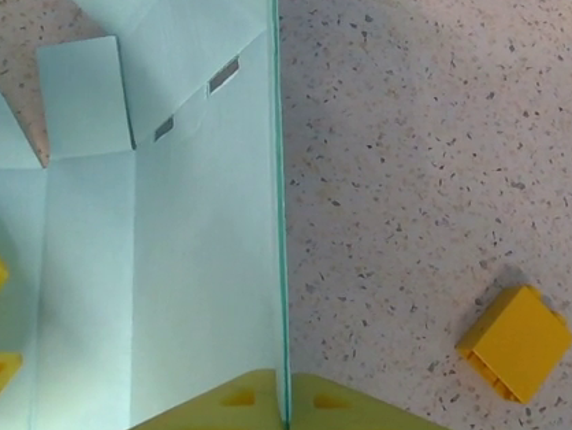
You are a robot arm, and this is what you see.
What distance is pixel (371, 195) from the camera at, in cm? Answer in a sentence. Pixel (371, 195) lies at roughly 24.2 centimetres from the camera.
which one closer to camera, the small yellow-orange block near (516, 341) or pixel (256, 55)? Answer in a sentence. The nearer to the camera, of the small yellow-orange block near (516, 341) and pixel (256, 55), is pixel (256, 55).
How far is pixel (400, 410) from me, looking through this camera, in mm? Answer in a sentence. The estimated depth of pixel (400, 410) from the camera is 76 millimetres.
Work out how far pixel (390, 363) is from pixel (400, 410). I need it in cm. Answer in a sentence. Pixel (390, 363) and pixel (400, 410) sit about 15.8 centimetres from each other.
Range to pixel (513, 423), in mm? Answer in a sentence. From the viewpoint of this photo, pixel (513, 423) is 233 millimetres away.
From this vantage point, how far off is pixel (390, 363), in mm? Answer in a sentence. Along the camera's viewing axis, pixel (390, 363) is 228 millimetres out.
